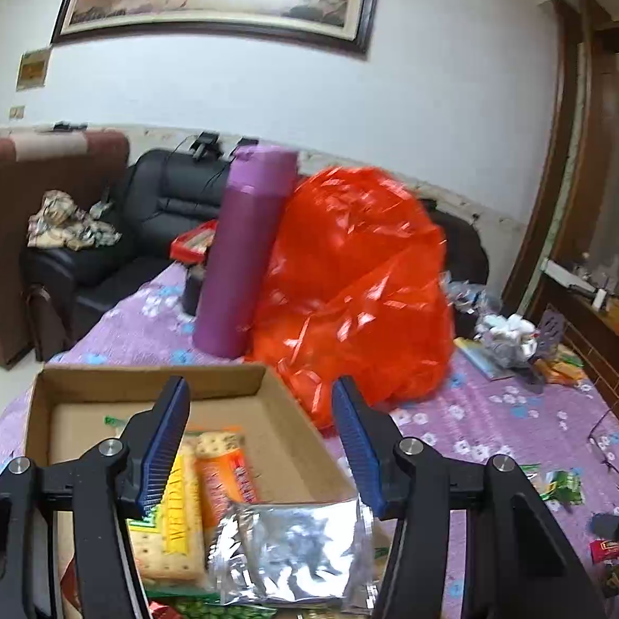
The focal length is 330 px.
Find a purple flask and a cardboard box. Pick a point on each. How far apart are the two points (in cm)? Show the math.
Purple flask: at (263, 174), depth ~ 29.3 cm
Cardboard box: at (293, 467), depth ~ 24.3 cm
Offset across the image ~ 25.7 cm
Depth offset = 29.3 - 24.3 = 5.0 cm
Straight-line distance = sqrt(offset across the image**2 + depth offset**2) = sqrt(25.7**2 + 5.0**2) = 26.2 cm
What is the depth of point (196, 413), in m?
0.273
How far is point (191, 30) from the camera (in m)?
1.304
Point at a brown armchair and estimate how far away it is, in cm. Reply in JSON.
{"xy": [3, 179], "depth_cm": 80.7}
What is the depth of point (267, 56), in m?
1.347
